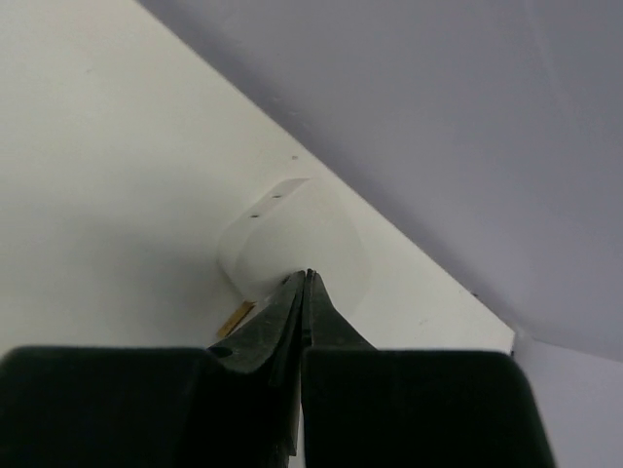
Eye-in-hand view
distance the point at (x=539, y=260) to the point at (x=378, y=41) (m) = 0.16
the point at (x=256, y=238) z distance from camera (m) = 0.15
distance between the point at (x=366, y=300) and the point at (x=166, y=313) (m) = 0.11
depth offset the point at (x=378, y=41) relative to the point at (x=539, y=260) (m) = -0.10
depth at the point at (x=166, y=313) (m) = 0.13
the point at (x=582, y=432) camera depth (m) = 0.35
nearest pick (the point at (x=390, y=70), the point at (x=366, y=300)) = point at (x=390, y=70)
